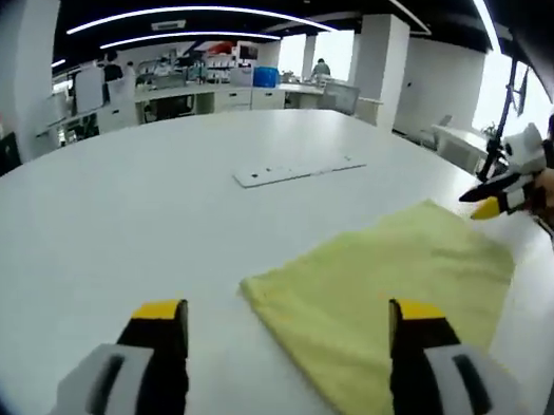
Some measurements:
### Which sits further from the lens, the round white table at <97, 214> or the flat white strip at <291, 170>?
the flat white strip

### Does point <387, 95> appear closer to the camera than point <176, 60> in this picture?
yes

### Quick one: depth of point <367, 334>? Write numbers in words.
fifteen centimetres

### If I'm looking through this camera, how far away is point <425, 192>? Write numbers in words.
thirty-nine centimetres

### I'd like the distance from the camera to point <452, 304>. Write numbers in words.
seventeen centimetres

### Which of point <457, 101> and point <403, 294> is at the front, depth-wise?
point <403, 294>

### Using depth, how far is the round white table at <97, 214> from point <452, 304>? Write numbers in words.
forty-eight centimetres

